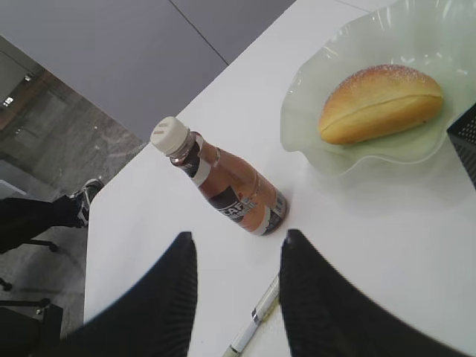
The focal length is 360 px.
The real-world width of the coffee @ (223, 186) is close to 0.05 m.
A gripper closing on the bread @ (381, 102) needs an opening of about 0.07 m.
